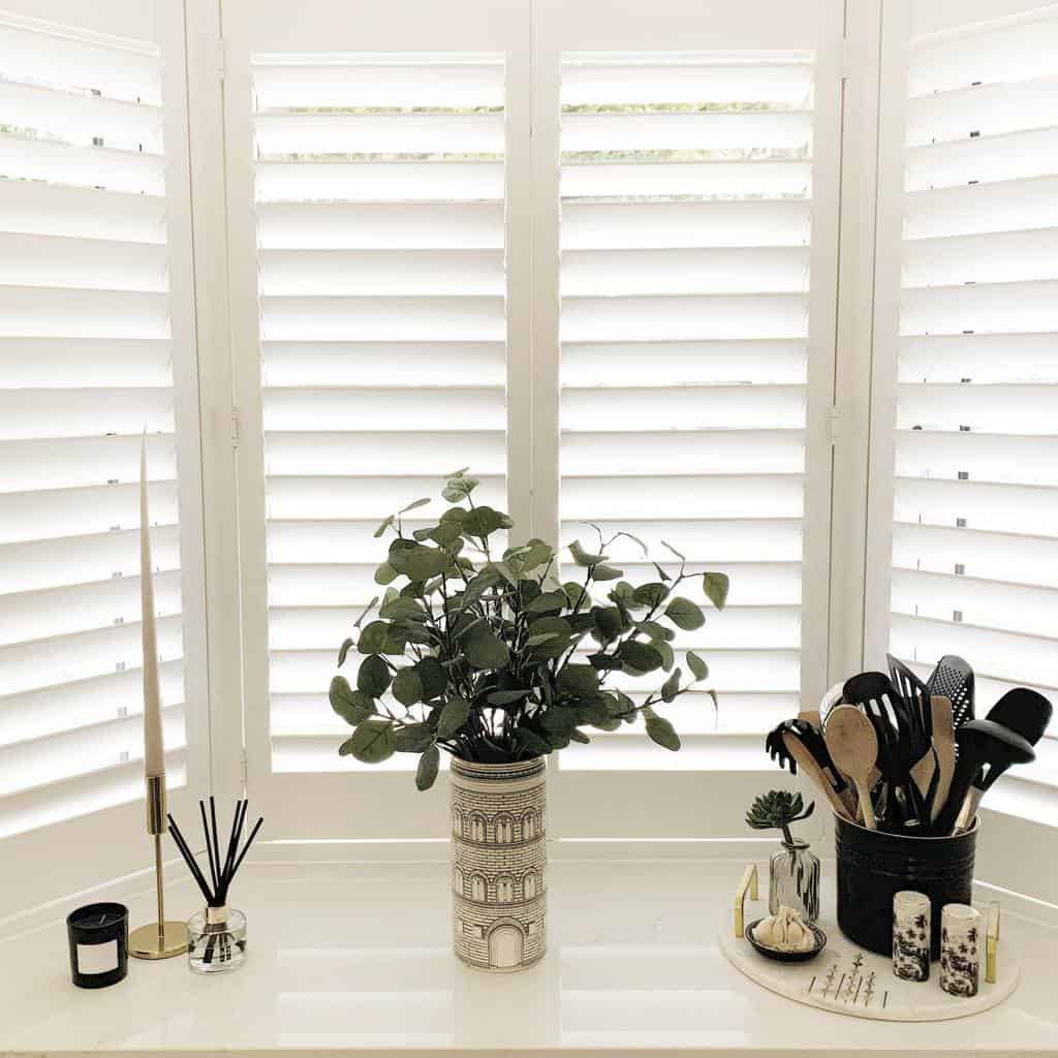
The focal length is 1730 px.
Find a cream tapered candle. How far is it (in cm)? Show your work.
Position in the image: (149, 630)
Endpoints: (143, 437), (152, 774)
Size in the image = √((152 − 143)² + (774 − 437)²) = 337 px
Actual size ≈ 39.0 cm
Distance from the camera = focal length × actual size ÷ size in the image = 1730 × 39.0 ÷ 337 = 200.2 cm
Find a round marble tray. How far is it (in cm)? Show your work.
Position in the image: (861, 978)
Endpoints: (720, 950), (1000, 1002)
Size in the image = √((1000 − 720)² + (1002 − 950)²) = 285 px
Actual size ≈ 32.2 cm
Distance from the camera = focal length × actual size ÷ size in the image = 1730 × 32.2 ÷ 285 = 195.5 cm
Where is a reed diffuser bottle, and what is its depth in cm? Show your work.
Position in the image: (216, 915)
Endpoints: (212, 799), (216, 972)
Size in the image = √((216 − 212)² + (972 − 799)²) = 173 px
Actual size ≈ 20.4 cm
Distance from the camera = focal length × actual size ÷ size in the image = 1730 × 20.4 ÷ 173 = 204.0 cm
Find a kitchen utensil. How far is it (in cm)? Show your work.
Position in the image: (894, 744)
Endpoints: (872, 672), (919, 823)
Size in the image = √((919 − 872)² + (823 − 672)²) = 158 px
Actual size ≈ 18.3 cm
Distance from the camera = focal length × actual size ÷ size in the image = 1730 × 18.3 ÷ 158 = 200.4 cm
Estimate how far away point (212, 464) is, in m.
2.24
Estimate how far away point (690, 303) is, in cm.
221.1
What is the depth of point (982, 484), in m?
2.12
